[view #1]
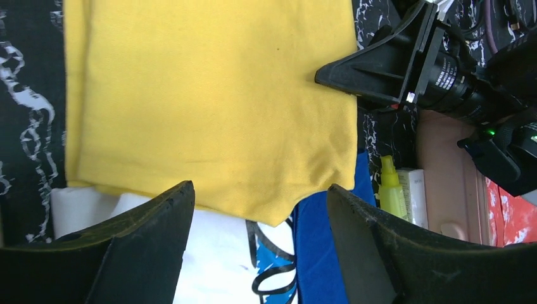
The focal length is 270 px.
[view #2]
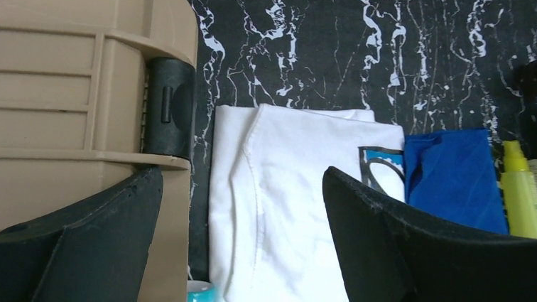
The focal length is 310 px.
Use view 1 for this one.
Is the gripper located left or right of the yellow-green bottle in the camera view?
left
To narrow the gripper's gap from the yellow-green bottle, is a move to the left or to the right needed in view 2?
right
